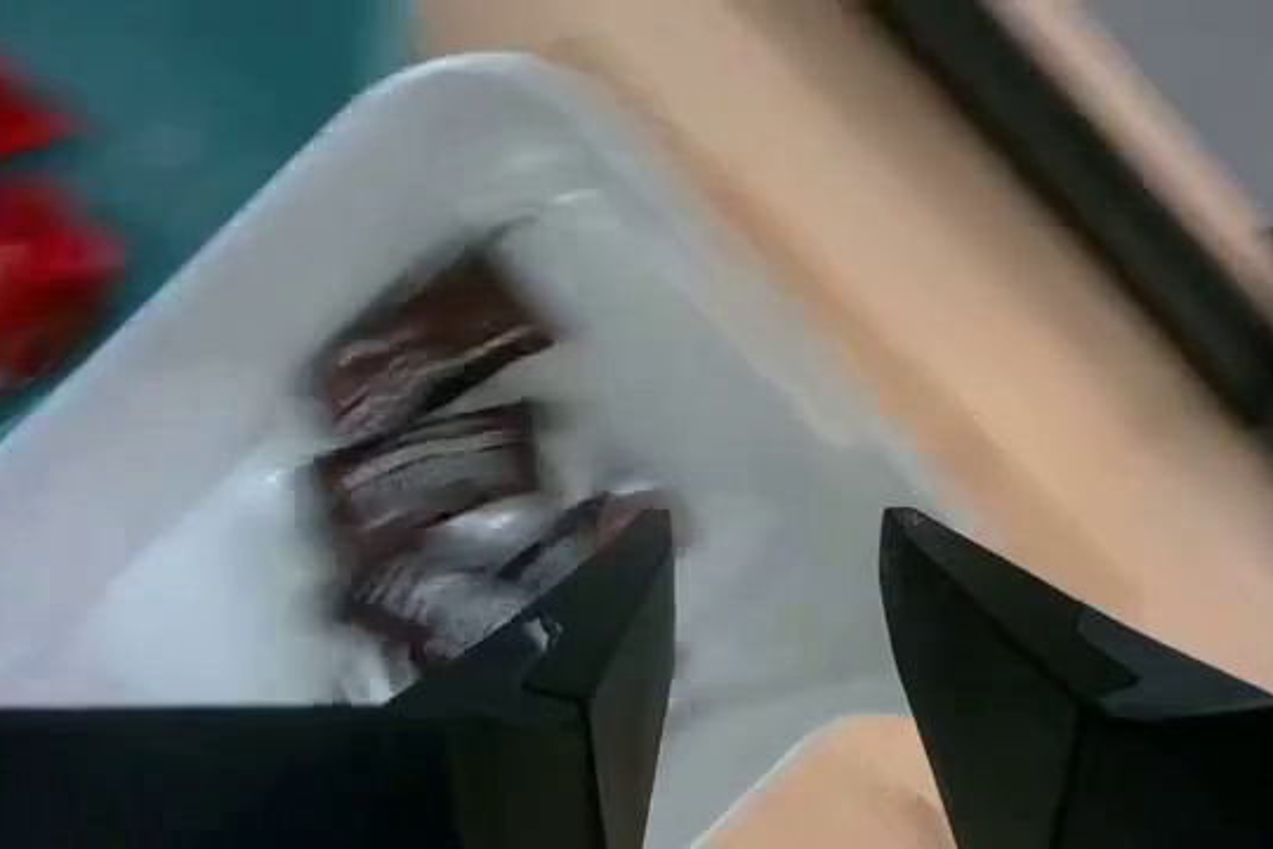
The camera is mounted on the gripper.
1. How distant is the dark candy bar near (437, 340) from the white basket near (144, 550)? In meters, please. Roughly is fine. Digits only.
0.09
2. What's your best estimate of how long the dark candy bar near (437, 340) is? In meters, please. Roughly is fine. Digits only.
0.05
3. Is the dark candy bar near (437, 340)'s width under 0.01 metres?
no
